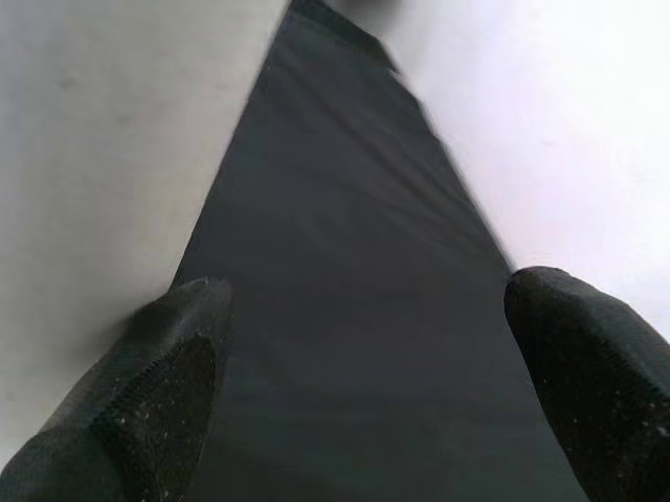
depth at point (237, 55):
6 centimeters
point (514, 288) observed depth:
10 centimeters
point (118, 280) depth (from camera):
7 centimeters
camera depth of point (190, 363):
7 centimeters
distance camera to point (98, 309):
7 centimeters
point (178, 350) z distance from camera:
7 centimeters
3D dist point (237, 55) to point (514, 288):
7 centimeters
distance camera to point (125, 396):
6 centimeters
